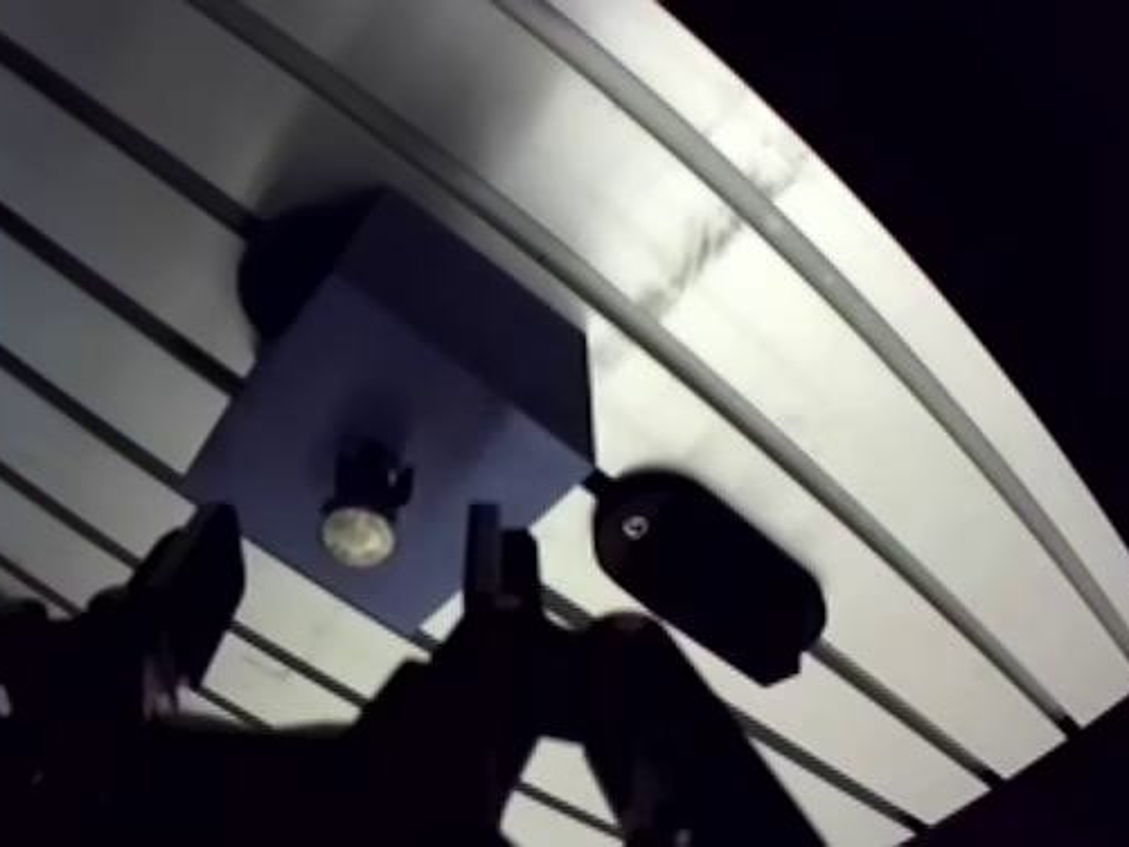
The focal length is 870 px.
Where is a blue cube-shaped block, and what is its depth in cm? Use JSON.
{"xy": [422, 359], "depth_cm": 18.6}
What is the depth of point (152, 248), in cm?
24.8
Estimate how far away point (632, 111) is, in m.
0.223
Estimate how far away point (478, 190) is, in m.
0.240
